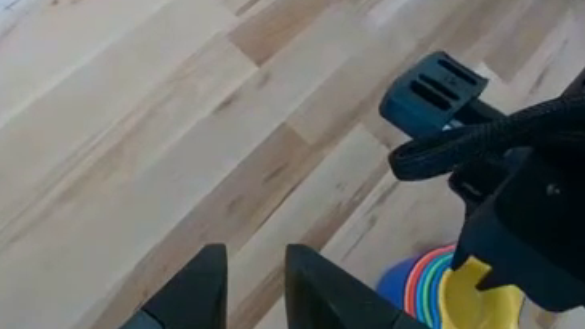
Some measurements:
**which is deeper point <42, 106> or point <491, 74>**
point <491, 74>

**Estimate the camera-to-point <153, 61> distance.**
39.4cm

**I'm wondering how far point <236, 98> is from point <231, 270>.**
13.5cm

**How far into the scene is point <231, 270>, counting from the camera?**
36.3cm

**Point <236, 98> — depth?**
40.9cm

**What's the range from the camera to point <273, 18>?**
44.8cm

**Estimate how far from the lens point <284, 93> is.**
42.7cm

